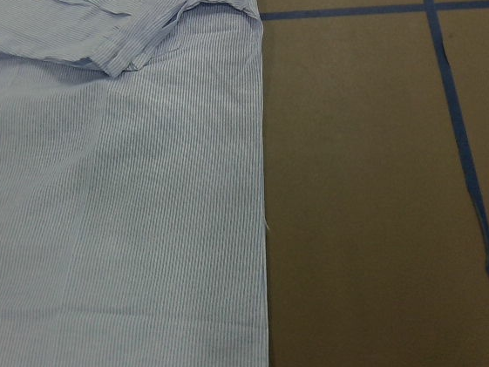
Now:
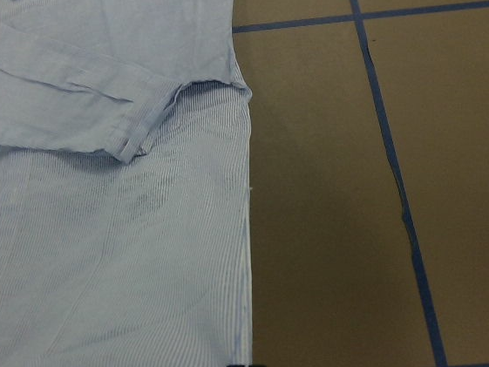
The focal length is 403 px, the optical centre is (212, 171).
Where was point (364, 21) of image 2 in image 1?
[439, 12]
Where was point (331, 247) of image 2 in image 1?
[385, 301]
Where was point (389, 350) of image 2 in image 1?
out of view
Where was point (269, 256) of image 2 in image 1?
[300, 306]
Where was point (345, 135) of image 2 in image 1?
[410, 153]
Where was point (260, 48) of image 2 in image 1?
[304, 39]
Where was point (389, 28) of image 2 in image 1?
[470, 22]
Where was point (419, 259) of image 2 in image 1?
out of view
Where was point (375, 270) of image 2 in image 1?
[445, 339]
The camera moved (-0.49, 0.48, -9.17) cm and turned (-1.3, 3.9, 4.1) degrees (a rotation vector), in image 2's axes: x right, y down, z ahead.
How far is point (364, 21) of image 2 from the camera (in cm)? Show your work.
Match in image 1: (439, 12)
Lens distortion: small
Corrected for the turn = (439, 12) rotated by (1.3, -3.9, -4.1) degrees = (394, -8)
Parallax in x = 394 − 364 = 30 px
Pixels from centre = 394 − 212 = 182 px
Depth = (focal length × move right − pixels from centre × move ahead) ÷ parallax = (403 × (-0.49) − 182 × (-9.17)) ÷ 30 = (-197.47 − (-1668.94)) ÷ 30 = 1471.47 ÷ 30 = 49.0 cm
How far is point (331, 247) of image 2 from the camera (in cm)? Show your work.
Match in image 1: (385, 301)
Lens distortion: small
Corrected for the turn = (385, 301) rotated by (1.3, -3.9, -4.1) degrees = (361, 276)
Parallax in x = 361 − 331 = 30 px
Pixels from centre = 361 − 212 = 149 px
Depth = (focal length × move right − pixels from centre × move ahead) ÷ parallax = (403 × (-0.49) − 149 × (-9.17)) ÷ 30 = (-197.47 − (-1366.33)) ÷ 30 = 1168.86 ÷ 30 = 39.0 cm
